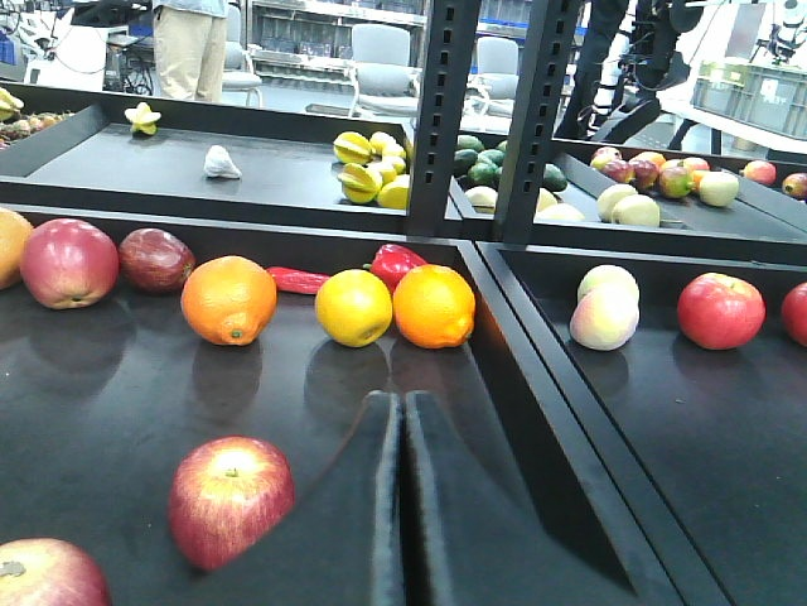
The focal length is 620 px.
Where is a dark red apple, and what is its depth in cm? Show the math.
Position in the image: (158, 261)
Edge pixels: (138, 286), (171, 233)
Size in the image = √((171 − 138)² + (286 − 233)²) = 62 px
Real size ≈ 7.1 cm
Distance from the camera = focal length × real size ÷ size in the image = 620 × 7.1 ÷ 62 = 71.0 cm
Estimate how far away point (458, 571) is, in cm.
6.5
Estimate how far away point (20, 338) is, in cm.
62.9
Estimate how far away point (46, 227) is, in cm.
66.4
